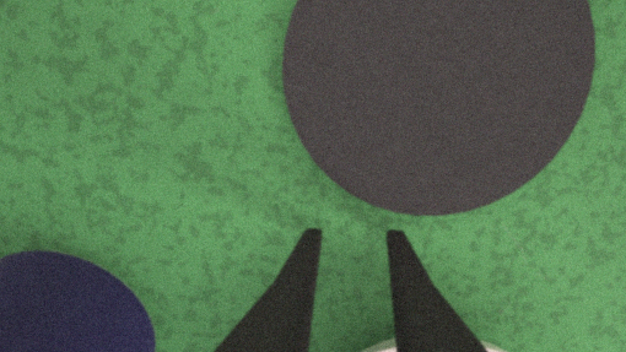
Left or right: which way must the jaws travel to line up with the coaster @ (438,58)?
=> right
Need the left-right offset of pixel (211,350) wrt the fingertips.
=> left 59mm
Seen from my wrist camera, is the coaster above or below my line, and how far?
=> up 63mm
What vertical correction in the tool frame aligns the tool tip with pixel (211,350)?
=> down 56mm
